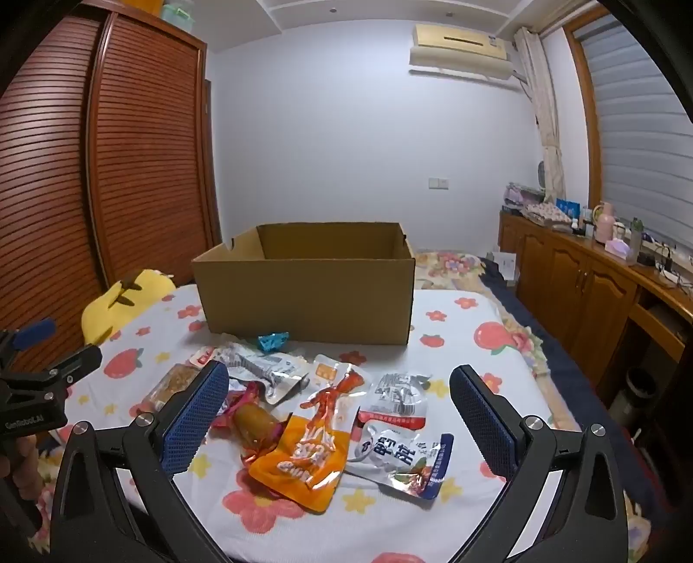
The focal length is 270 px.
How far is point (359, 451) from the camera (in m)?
0.20
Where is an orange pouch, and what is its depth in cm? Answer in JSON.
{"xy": [307, 446], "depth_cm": 19.3}
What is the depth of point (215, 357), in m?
0.32
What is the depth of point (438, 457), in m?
0.18
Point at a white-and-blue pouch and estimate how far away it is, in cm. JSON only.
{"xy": [402, 454], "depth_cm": 17.9}
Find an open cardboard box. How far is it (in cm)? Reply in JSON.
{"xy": [302, 298], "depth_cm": 33.2}
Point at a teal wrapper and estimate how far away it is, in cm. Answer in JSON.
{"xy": [272, 341], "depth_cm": 31.7}
